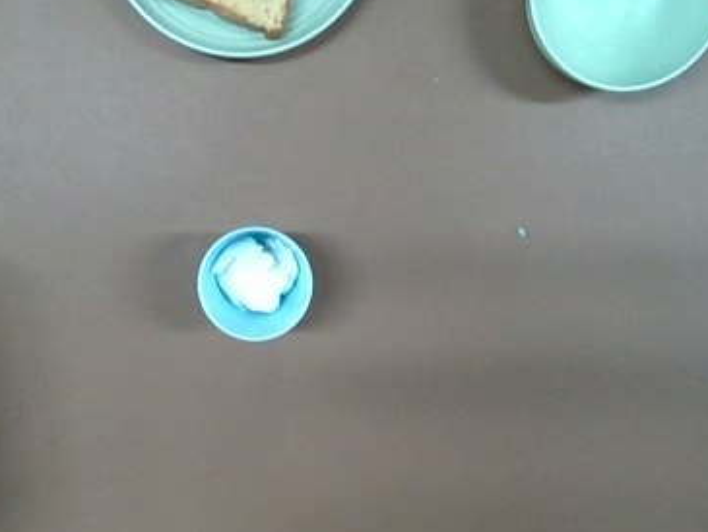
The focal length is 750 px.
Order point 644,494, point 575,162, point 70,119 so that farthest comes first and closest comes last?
1. point 644,494
2. point 575,162
3. point 70,119

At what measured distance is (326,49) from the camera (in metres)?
0.57

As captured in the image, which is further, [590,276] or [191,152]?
[590,276]

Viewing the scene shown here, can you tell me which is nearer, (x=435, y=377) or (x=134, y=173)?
(x=134, y=173)

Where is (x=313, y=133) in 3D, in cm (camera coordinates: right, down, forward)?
(-3.2, -9.9, 57.5)

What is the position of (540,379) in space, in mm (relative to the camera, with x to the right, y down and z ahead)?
(148, 92, 616)

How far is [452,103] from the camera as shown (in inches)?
22.96

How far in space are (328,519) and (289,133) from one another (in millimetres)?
313

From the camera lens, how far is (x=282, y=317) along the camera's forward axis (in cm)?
54.4

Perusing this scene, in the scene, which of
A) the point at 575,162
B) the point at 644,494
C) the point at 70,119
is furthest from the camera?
the point at 644,494

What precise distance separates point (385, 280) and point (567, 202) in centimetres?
15.1

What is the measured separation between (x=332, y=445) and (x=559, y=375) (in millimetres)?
190

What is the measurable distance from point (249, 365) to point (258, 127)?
18.5 cm

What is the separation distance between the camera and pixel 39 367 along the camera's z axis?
1.875 feet

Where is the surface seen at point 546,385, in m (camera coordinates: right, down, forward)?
(0.153, 0.097, 0.618)

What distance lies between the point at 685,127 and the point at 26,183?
503 mm

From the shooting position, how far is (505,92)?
58.7 centimetres

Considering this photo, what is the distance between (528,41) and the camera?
0.58 meters

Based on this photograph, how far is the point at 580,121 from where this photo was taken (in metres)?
0.59

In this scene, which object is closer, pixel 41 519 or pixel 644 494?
pixel 41 519

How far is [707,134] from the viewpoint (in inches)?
23.90

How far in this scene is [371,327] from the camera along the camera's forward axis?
1.959 feet

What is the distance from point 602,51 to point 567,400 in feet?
0.88
